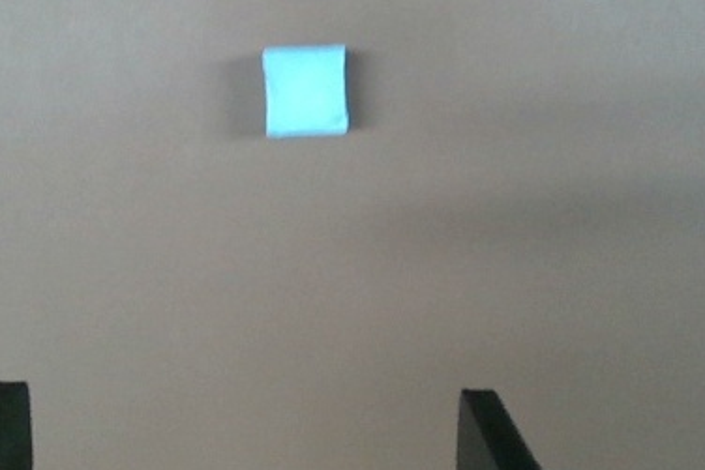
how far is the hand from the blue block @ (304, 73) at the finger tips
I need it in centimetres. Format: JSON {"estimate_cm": 37.5}
